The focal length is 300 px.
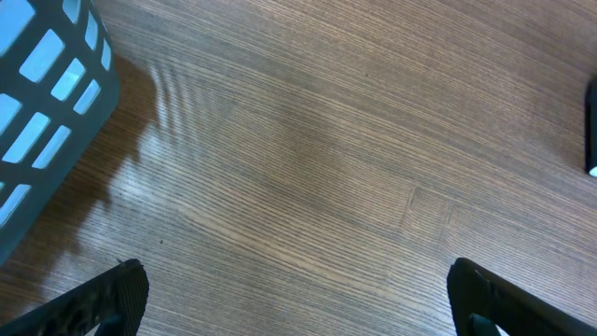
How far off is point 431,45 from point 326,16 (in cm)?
10.4

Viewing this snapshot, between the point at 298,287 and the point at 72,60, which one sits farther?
the point at 298,287

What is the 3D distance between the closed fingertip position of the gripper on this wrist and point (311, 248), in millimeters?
138

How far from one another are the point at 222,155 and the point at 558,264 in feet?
0.993

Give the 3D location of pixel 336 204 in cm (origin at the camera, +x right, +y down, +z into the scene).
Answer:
(2.9, 2.8, 24.1)

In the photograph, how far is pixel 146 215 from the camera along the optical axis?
21.7 cm

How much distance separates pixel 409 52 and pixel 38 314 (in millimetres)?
301

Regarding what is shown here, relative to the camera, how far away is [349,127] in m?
0.255

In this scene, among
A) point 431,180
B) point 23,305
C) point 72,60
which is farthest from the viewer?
point 431,180

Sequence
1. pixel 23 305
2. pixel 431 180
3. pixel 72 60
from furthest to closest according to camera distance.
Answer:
pixel 431 180 → pixel 23 305 → pixel 72 60

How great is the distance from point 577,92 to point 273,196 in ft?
1.063

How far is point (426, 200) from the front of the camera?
254 millimetres

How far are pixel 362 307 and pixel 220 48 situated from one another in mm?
235

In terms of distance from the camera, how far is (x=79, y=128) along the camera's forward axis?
183mm

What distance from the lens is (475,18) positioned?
300 mm

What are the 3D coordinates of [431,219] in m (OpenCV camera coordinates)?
(0.110, 0.042, 0.251)

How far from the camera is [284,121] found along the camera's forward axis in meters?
0.247

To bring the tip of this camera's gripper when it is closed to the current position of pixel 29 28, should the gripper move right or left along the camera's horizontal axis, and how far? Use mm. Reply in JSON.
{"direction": "left", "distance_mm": 106}

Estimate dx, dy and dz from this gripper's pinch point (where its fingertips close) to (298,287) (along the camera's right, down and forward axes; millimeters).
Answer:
(1, 54, 128)

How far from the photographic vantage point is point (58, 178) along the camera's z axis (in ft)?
0.637

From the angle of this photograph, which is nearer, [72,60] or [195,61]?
[72,60]

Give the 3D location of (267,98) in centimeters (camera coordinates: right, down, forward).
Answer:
(-2.6, -5.8, 24.9)

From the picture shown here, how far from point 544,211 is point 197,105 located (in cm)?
31.6

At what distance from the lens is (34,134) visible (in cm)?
14.8

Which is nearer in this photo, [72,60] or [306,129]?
[72,60]

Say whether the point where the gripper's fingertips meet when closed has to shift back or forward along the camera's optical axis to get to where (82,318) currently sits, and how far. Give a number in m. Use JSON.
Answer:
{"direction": "back", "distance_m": 0.026}

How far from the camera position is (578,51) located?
0.313 m
